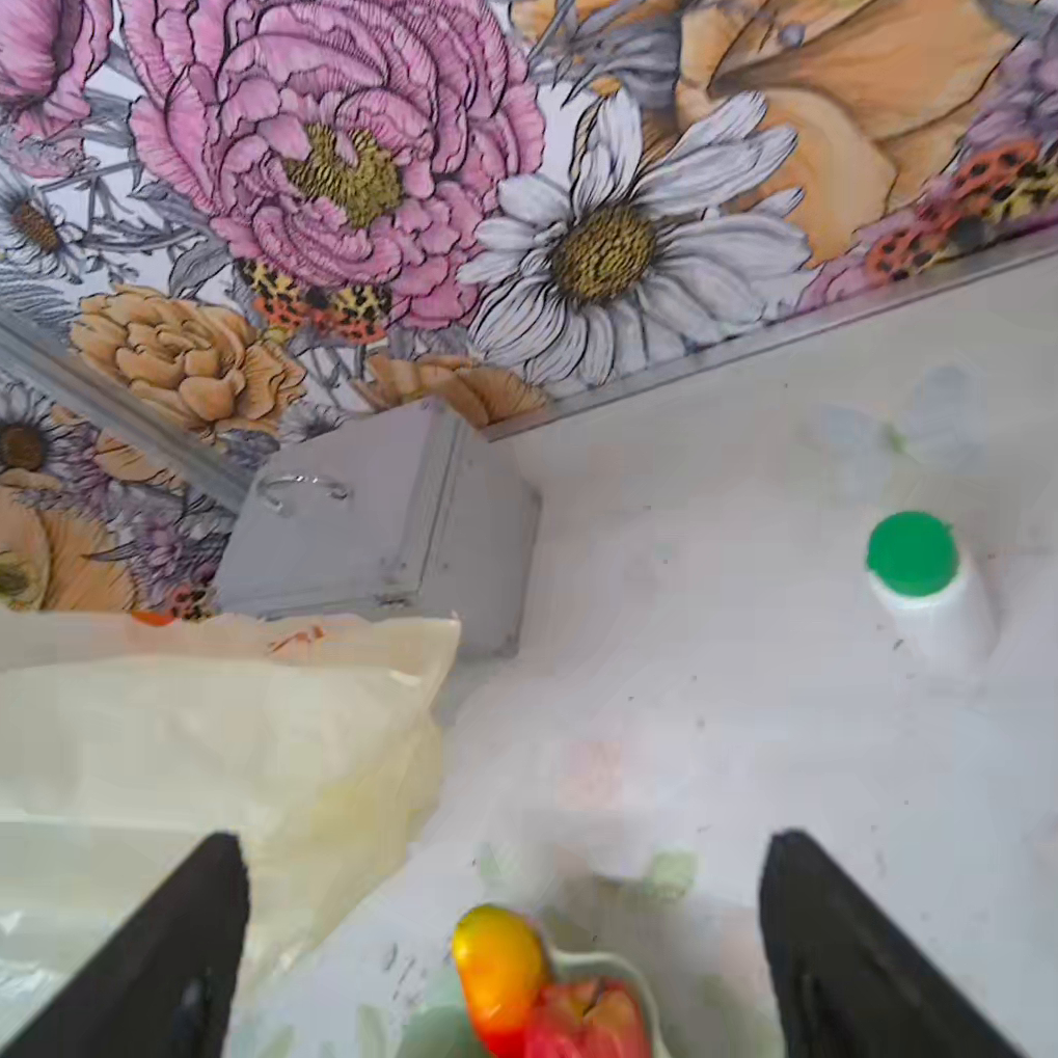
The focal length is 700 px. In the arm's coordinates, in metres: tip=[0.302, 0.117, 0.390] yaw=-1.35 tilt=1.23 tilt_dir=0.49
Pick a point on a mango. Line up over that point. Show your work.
Mango: at (496, 960)
Spot straight below the gripper: (969, 1009)
Gap right in the picture ≈ -0.210 m
Gap up in the picture ≈ 0.026 m
Picture right, in the arm's axes = (cos(yaw), sin(yaw)) = (cos(-1.35), sin(-1.35)) = (0.219, -0.976)
Picture up, in the arm's axes = (-sin(yaw), cos(yaw)) = (0.976, 0.219)
Move = gap right · picture right + gap up · picture up = -0.210 · (0.219, -0.976) + 0.026 · (0.976, 0.219) = (-0.021, 0.211) m
New position = tip + move = (0.302, 0.117) + (-0.021, 0.211) = (0.281, 0.328) m
Length of the move = √((-0.021)² + 0.211²) = 0.212 m
Already lined up (within 0.02 m)? 0.212 ≥ 0.02, so no
